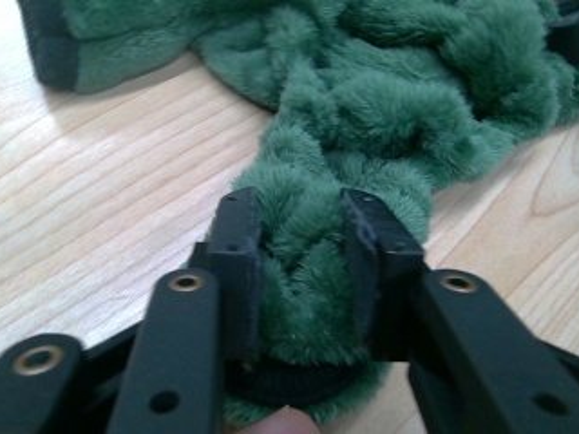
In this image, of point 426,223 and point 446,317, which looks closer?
point 446,317

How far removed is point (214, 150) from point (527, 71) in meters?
0.111

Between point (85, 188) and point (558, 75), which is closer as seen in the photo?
point (85, 188)

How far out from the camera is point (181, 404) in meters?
0.046

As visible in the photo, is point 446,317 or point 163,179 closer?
point 446,317

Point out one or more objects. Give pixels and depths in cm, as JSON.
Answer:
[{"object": "garment", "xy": [310, 263], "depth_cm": 9.1}]

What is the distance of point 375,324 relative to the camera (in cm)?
7.7

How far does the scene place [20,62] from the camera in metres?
0.134

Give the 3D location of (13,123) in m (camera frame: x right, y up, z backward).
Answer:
(-0.090, 0.031, -0.121)

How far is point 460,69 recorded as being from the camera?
0.145m

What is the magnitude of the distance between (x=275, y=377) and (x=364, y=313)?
23 millimetres

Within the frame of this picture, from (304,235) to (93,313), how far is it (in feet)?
0.190

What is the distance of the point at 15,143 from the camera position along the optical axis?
11.8 cm

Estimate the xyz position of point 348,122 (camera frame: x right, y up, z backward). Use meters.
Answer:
(0.016, 0.027, -0.112)

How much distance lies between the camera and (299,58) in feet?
0.460

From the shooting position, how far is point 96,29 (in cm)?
12.3

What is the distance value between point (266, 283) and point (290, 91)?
0.059 m

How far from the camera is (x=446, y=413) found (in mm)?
62
